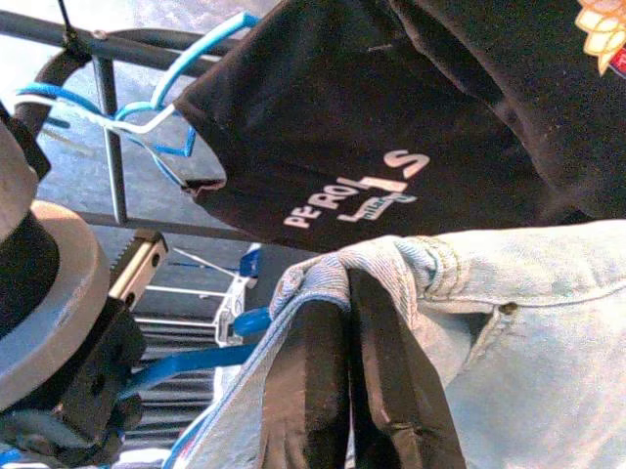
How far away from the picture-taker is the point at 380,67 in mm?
242

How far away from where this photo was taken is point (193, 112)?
26.8cm

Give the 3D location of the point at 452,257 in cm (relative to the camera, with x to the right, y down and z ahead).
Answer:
(3.7, 0.6, 10.7)

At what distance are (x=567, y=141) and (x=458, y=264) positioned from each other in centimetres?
19.0

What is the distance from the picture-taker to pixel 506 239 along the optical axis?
12.1cm

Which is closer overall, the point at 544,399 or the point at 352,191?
the point at 544,399

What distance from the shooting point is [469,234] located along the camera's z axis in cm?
12.0

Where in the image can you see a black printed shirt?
(392, 128)

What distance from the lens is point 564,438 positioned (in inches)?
5.80

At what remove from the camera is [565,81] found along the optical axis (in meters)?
0.22

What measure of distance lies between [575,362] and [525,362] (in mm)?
17

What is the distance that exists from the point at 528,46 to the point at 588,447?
0.616 feet

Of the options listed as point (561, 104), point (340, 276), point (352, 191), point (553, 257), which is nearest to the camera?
point (340, 276)

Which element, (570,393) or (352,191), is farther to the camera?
(352,191)

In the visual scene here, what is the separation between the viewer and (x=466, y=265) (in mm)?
107

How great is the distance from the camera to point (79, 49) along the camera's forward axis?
1.274 ft

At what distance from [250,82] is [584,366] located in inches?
8.86

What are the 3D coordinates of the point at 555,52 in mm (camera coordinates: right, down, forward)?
(127, -97, 209)
